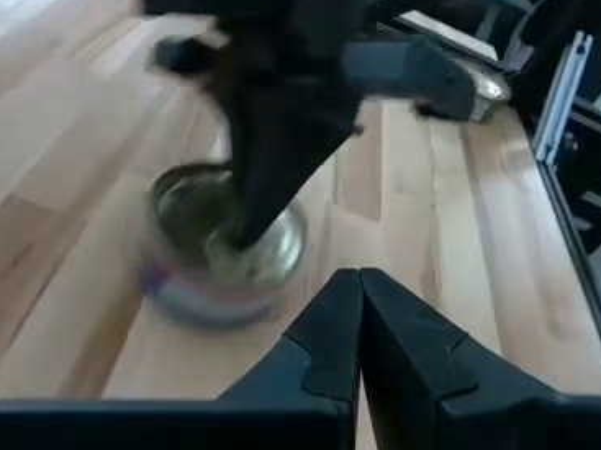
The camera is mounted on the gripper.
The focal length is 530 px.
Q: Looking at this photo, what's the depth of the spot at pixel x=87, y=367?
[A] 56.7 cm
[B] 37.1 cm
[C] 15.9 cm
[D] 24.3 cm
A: D
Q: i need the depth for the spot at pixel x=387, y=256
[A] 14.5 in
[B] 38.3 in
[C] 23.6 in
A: A
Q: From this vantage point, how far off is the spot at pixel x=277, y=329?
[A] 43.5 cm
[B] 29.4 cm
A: B
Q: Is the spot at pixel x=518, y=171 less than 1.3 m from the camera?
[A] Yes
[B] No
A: A
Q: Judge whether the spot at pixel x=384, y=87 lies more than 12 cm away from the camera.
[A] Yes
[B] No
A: A
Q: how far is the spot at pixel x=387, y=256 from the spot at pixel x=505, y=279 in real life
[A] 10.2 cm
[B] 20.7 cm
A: A
